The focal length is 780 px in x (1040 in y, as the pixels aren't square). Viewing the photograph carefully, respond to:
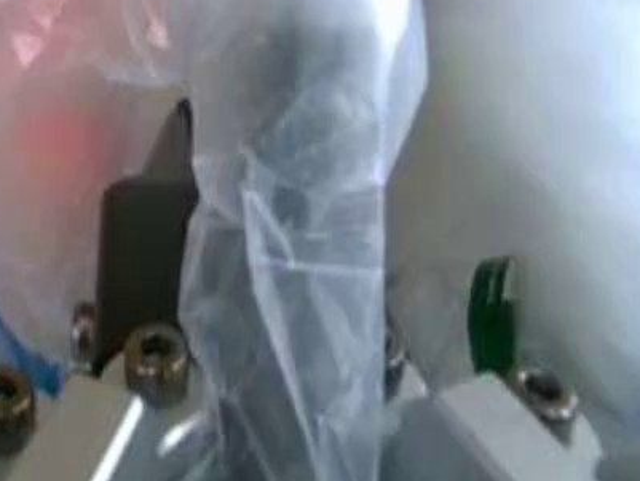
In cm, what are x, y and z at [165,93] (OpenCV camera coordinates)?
(-2.6, -1.9, 12.9)

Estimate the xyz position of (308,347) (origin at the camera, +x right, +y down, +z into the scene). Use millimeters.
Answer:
(-2, 10, 99)

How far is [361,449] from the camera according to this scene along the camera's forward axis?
0.329 ft

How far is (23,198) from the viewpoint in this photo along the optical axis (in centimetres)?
13.5

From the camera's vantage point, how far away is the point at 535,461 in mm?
89

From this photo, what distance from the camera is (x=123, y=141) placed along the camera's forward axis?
13.0 cm

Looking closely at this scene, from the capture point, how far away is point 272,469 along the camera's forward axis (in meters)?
0.098

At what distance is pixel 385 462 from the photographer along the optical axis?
10.5 centimetres

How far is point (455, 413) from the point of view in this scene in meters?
0.095

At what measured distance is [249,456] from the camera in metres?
0.099

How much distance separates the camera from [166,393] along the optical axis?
9.5cm
